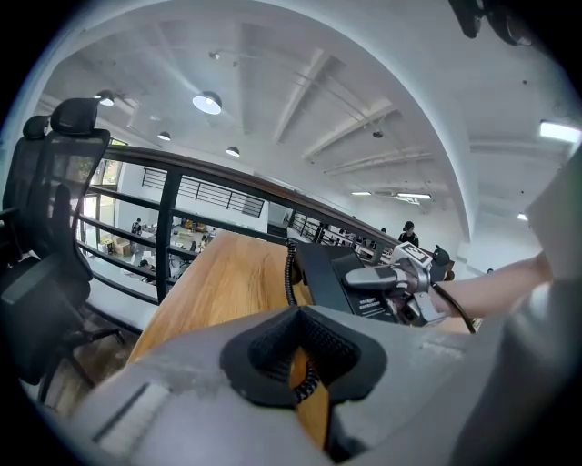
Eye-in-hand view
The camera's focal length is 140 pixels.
Is the surface at column 395, row 134 or is the surface at column 225, row 154 the farther one from the camera? Reply in plain English. The farther one is the surface at column 225, row 154.
The surface at column 367, row 142 — depth? Reply in plain English. 3.27 meters.
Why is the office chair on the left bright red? It isn't red; the office chair on the left is black.
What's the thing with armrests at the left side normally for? Sitting at a desk
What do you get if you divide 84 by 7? 84 divided by 7 is 12.
Which is the far one, the surface at column 215, row 153 or the spot at pixel column 331, row 274? Reply in plain English. The surface at column 215, row 153 sits farther back.
How much distance separates the camera from the surface at column 284, row 160? Reply in plain English. Close to 5.72 meters.
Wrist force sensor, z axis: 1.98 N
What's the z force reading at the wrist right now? The wrist z force reads 1.98 N.
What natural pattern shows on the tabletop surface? Woodgrain
